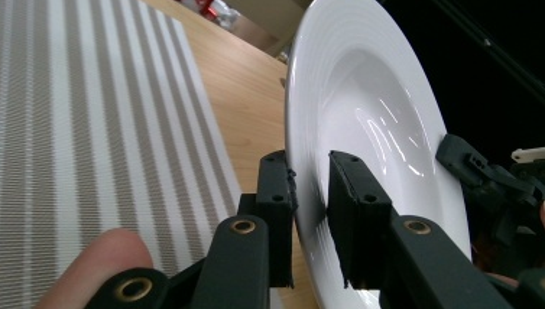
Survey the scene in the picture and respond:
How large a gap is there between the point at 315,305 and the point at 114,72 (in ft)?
0.89

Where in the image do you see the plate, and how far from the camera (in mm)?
(365, 117), 204 mm

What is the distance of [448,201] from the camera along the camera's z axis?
0.754 feet

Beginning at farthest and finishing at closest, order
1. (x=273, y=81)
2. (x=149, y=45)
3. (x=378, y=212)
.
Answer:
(x=273, y=81), (x=149, y=45), (x=378, y=212)

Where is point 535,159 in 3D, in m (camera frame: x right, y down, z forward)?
(0.248, 0.005, 0.285)

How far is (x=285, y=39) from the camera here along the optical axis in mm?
1946

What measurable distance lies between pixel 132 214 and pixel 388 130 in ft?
0.60

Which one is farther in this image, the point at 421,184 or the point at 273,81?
the point at 273,81

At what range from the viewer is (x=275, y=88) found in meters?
0.52

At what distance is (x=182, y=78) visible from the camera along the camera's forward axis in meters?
0.35

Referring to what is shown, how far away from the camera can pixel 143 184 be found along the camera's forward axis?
22.8 cm

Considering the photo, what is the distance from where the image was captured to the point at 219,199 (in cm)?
27.2

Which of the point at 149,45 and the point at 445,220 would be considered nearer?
the point at 445,220

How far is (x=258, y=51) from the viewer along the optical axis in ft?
1.87

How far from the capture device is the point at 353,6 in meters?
0.17

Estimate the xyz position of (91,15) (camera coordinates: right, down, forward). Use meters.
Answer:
(-0.171, -0.132, 0.303)

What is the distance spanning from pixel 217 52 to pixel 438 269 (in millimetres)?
440

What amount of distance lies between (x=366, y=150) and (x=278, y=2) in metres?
1.80
